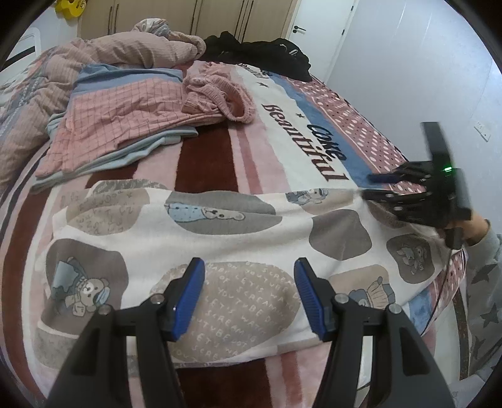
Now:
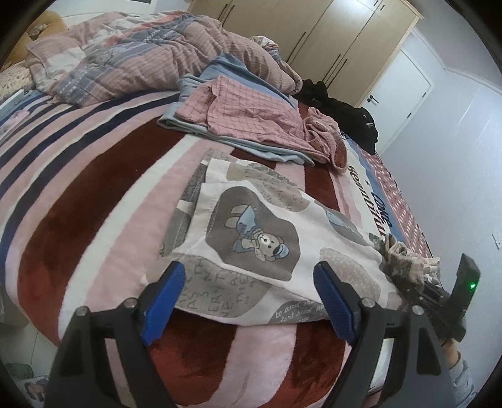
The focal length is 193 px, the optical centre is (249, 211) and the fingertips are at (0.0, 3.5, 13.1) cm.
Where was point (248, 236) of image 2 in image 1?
[71, 292]
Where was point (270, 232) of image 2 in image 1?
[94, 276]
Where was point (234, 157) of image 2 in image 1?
[87, 189]
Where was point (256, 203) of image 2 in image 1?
[71, 250]
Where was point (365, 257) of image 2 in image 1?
[268, 246]
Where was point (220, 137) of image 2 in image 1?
[76, 172]
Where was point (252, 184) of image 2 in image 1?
[71, 227]
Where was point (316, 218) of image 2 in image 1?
[154, 227]
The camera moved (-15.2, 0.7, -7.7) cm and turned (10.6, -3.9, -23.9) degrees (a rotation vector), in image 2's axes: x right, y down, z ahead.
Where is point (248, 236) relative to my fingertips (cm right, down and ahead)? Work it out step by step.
Match in image 1: (71, 292)
Lens distortion: too large to triangulate
Estimated depth ≈ 16.9 cm
Right of the camera = (x − centre x) × depth ÷ focal length = (248 − 249) × 16.9 ÷ 193 = -0.1 cm
Down from the camera = (y − centre y) × depth ÷ focal length = (236 − 211) × 16.9 ÷ 193 = 2.2 cm
Offset = (right, down, depth) − fingertips = (-0.1, 2.2, 16.9) − (0.0, 3.5, 13.1) = (-0.1, -1.3, 3.8) cm
Between the fingers? no
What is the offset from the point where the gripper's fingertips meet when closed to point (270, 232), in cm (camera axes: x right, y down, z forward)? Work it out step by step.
Match in image 1: (94, 276)
Lens distortion: too large to triangulate
Estimated depth ≈ 18.7 cm
Right of the camera = (x − centre x) × depth ÷ focal length = (270 − 249) × 18.7 ÷ 193 = 2.0 cm
Down from the camera = (y − centre y) × depth ÷ focal length = (232 − 211) × 18.7 ÷ 193 = 2.0 cm
Offset = (right, down, depth) − fingertips = (2.0, 2.0, 18.7) − (0.0, 3.5, 13.1) = (2.0, -1.5, 5.6) cm
Between the fingers? no
